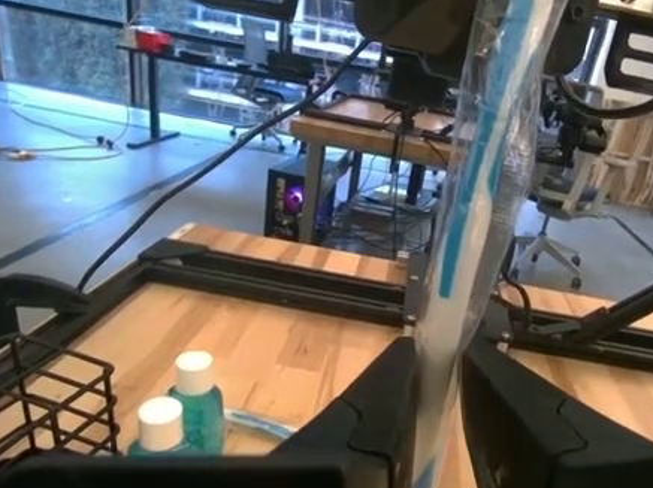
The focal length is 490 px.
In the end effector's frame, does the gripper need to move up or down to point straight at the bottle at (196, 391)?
Down.

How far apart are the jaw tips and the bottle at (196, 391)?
24.6 centimeters.

